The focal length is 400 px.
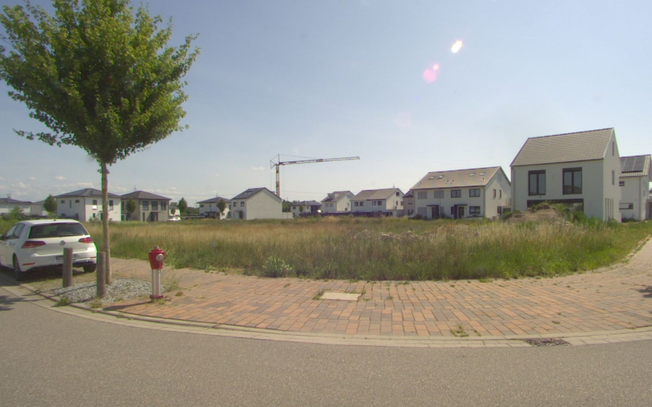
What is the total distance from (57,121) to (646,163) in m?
68.7

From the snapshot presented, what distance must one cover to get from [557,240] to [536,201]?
28607mm

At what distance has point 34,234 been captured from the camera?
1030cm

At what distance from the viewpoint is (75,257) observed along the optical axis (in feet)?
33.5

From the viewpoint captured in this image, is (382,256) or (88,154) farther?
(382,256)

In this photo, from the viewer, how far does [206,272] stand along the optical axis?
10735 millimetres

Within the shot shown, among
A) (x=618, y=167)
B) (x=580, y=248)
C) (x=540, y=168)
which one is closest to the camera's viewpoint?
(x=580, y=248)

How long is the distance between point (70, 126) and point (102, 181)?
4.41 ft

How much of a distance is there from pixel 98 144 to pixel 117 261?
20.8ft

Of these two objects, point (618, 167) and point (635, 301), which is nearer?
point (635, 301)

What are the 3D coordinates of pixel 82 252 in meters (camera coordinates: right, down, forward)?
(-6.36, 1.25, 10.77)

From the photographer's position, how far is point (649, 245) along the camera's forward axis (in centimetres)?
1712

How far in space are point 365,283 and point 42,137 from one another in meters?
7.22

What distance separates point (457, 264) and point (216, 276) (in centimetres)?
592

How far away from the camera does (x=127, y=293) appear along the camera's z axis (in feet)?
26.4

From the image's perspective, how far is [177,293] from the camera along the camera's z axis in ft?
26.2

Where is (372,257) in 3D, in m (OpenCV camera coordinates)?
(1.20, 1.35, 10.34)

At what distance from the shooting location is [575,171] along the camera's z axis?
37029 mm

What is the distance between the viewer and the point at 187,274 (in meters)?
10.5

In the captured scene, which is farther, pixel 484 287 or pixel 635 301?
pixel 484 287

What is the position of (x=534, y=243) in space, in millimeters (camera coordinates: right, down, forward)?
(6474, 1207, 12315)

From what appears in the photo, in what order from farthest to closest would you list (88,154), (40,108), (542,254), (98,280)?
(542,254) > (98,280) > (88,154) > (40,108)

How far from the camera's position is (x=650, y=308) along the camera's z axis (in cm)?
637
